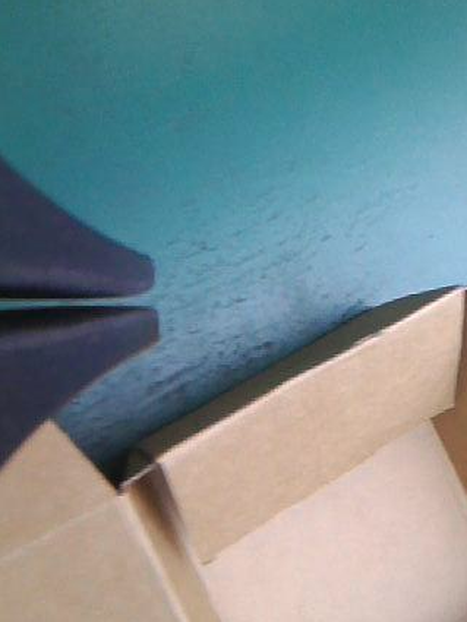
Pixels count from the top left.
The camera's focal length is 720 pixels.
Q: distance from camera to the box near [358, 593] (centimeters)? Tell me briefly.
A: Depth: 42.5 cm.
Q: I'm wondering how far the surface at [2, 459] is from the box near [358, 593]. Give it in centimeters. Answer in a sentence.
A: It comes to 39.2 cm.
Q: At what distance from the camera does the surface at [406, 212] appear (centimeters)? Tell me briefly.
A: About 47.5 cm.
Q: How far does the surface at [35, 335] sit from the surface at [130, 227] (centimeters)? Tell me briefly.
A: Just about 35.0 cm.
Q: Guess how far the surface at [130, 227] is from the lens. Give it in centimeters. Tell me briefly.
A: Estimated at 42.7 cm.
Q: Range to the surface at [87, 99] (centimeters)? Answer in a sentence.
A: I'd estimate 42.8 cm.
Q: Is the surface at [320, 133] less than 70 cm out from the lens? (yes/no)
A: yes
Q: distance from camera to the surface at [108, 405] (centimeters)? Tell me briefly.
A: Approximately 41.4 cm.
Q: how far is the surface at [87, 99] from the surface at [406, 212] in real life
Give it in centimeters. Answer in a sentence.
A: My estimate is 21.4 cm.
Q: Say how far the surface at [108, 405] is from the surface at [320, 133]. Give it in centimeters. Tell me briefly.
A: Approximately 21.7 cm.
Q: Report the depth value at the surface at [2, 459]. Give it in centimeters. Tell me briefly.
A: 7.7 cm or so.
